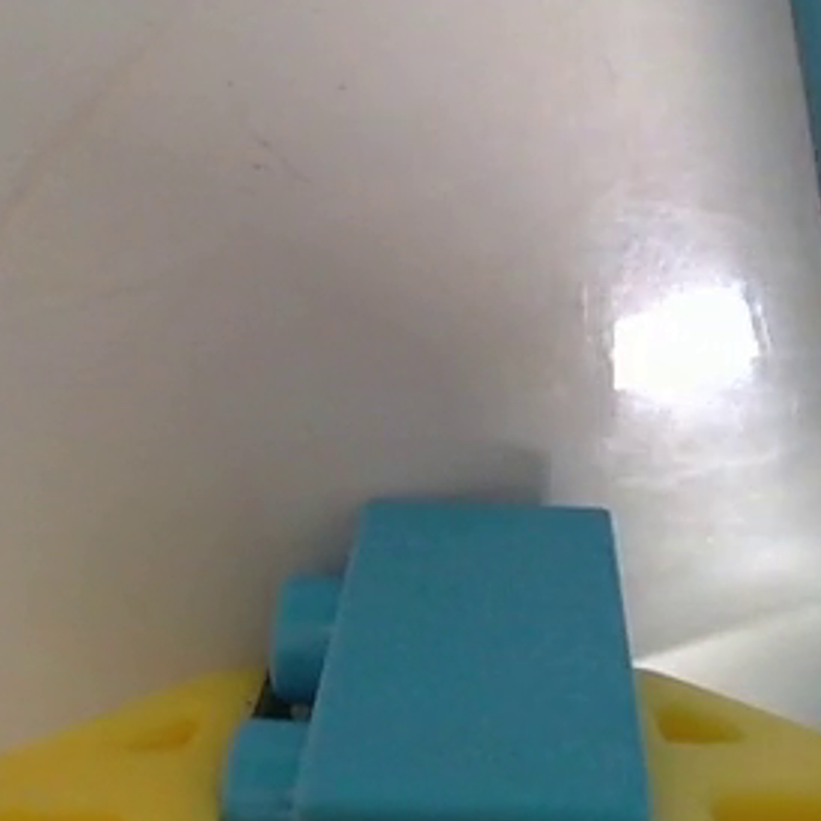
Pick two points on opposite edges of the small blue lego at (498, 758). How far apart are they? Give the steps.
True size ≈ 2.5 cm
Edge pixels: (232, 758), (642, 758)
Size in pixels = 642 − 232 = 410 px
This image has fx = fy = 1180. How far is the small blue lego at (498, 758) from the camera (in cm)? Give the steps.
Depth = focal length × true size ÷ size in pixels = 1180 × 2.5 ÷ 410 = 7.2 cm
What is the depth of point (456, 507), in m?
0.087
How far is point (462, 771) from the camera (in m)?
0.065
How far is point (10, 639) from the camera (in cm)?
8.9
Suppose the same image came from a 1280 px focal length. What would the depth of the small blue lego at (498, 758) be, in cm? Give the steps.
Depth = focal length × true size ÷ size in pixels = 1280 × 2.5 ÷ 410 = 7.8 cm
